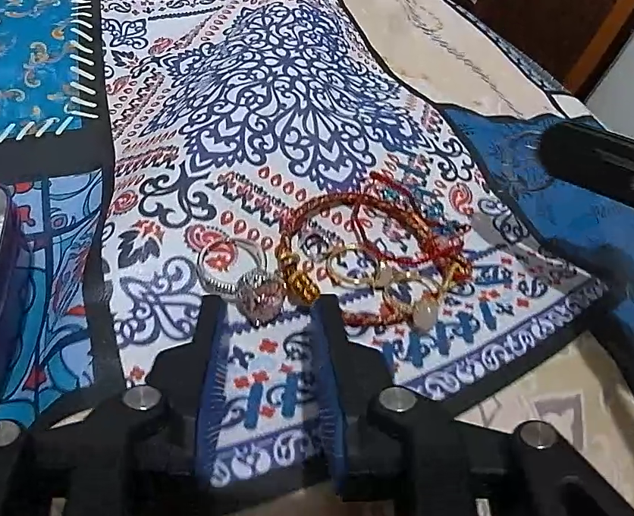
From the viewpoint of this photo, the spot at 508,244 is 7.0 in away.
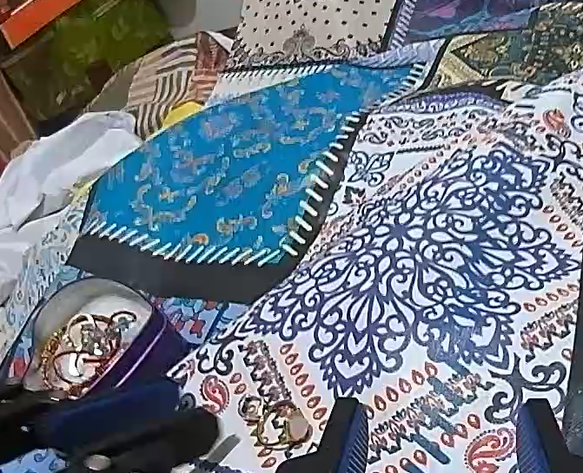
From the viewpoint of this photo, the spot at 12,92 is 66.8 in away.
